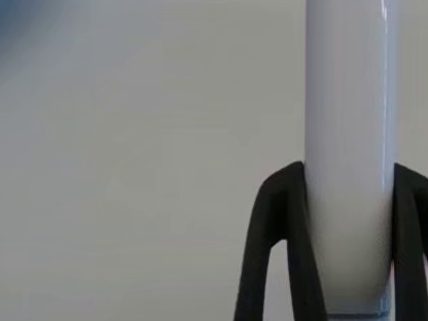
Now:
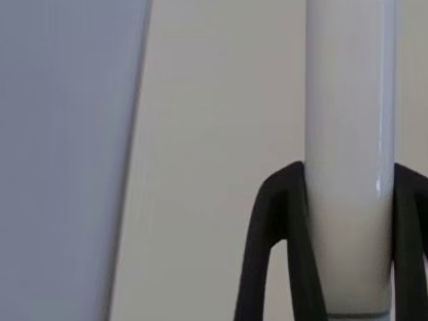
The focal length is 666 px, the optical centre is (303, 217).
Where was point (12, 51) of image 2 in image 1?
out of view
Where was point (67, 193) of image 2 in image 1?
out of view
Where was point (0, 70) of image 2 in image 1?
out of view
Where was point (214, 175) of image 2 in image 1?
out of view
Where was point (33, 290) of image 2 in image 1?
out of view
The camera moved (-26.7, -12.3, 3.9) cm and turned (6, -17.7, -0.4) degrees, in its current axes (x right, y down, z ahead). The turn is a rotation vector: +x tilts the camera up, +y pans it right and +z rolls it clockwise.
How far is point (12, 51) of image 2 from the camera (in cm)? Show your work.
Same point in image 1: out of view, so can't triangulate
Depth by eye ~ 27.1 cm
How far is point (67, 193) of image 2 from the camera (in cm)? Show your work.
Same point in image 1: out of view, so can't triangulate
Depth by eye ~ 30.6 cm
